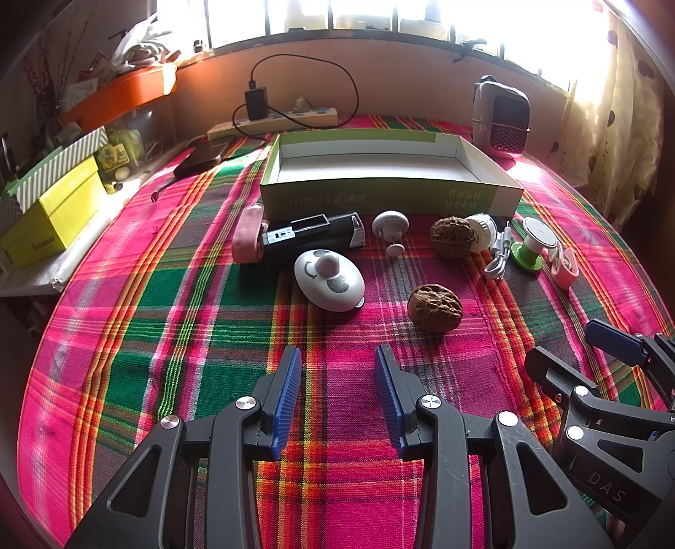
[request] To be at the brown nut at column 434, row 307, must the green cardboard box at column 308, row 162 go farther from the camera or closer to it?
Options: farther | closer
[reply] closer
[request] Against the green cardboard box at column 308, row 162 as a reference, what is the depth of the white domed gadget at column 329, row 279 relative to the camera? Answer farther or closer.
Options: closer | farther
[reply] closer
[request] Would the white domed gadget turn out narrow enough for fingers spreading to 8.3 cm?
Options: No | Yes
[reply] Yes
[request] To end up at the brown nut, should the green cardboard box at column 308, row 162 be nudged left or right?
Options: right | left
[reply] right
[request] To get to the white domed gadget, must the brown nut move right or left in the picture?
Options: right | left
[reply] left
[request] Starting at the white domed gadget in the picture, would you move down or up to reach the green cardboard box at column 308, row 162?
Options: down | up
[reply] up
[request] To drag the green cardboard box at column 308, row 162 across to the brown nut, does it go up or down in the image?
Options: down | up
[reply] down
